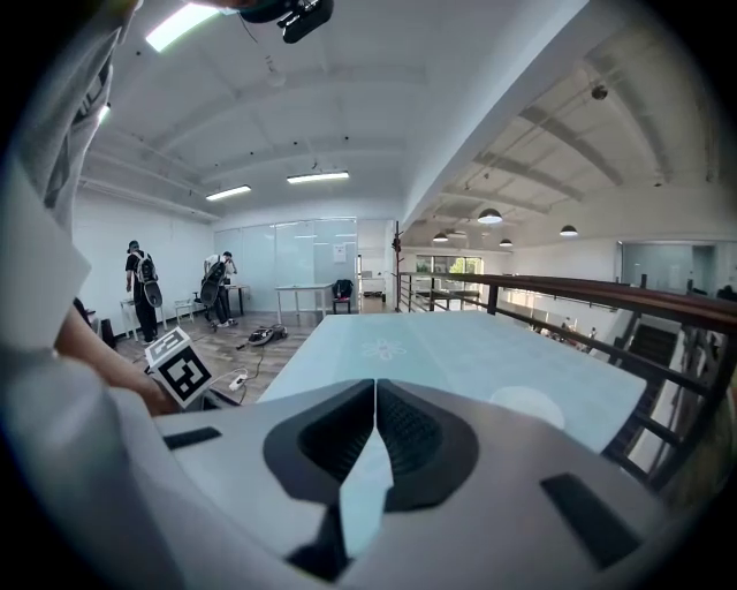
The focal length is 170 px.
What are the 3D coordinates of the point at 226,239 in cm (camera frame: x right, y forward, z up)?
(-433.4, 409.0, 158.8)

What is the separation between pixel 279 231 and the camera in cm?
413.6

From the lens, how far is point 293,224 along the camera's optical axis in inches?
162.47

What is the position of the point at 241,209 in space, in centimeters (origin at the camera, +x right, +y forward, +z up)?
(-378.0, 397.1, 239.4)

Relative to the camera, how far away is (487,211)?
9.971 ft

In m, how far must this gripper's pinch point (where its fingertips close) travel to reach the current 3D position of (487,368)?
0.478

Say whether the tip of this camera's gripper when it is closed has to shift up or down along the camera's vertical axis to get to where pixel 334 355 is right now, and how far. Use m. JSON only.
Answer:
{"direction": "down", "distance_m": 0.149}

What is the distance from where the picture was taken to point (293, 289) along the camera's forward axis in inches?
119.73

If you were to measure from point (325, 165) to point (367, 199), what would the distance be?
1327mm

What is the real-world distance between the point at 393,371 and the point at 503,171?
510.2 centimetres

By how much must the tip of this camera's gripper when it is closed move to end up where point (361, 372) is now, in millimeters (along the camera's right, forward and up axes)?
(-28, 334, -159)

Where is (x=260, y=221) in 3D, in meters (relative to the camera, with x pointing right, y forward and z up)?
(-3.074, 4.054, 1.939)

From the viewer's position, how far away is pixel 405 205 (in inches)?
147.03

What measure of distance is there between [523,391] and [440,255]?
5.849m

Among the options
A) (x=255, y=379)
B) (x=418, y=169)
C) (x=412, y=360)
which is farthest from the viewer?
(x=418, y=169)

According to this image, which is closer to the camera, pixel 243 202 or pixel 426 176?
pixel 426 176

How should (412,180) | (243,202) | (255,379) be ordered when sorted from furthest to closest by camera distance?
(243,202) > (412,180) > (255,379)

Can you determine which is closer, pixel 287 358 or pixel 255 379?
pixel 255 379

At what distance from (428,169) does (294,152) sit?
9.556ft

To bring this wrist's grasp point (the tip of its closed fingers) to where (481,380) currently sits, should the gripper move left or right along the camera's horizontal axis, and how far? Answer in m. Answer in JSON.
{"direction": "right", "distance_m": 0.275}

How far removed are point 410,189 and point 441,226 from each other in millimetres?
2839

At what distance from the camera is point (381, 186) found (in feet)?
13.219

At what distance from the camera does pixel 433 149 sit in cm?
180.3

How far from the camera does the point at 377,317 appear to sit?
3.248 ft

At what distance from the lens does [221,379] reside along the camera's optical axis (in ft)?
4.426

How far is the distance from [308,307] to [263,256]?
187.1 cm

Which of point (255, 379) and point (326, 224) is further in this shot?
point (326, 224)
